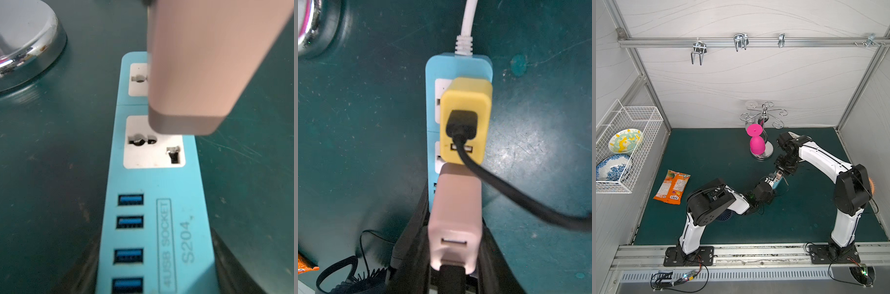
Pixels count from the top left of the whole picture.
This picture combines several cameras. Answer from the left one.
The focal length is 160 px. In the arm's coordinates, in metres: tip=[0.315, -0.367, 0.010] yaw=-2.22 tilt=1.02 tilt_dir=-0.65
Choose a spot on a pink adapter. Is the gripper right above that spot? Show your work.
Pink adapter: at (199, 76)
Spot straight below the gripper: (158, 237)
Gap right in the picture ≈ 0.011 m
Gap up in the picture ≈ 0.031 m
Picture right, in the arm's axes = (cos(yaw), sin(yaw)) = (cos(-2.22), sin(-2.22)) = (-0.605, -0.797)
Picture up, in the arm's axes = (-sin(yaw), cos(yaw)) = (0.797, -0.605)
Move = gap right × picture right + gap up × picture up = 0.011 × (-0.605, -0.797) + 0.031 × (0.797, -0.605) = (0.018, -0.028) m
Target = tip + move = (0.315, -0.367) + (0.018, -0.028) = (0.333, -0.395) m
Length of the move = √(0.018² + (-0.028)²) = 0.033 m
Lined up (within 0.02 m)? 0.033 ≥ 0.02, so no
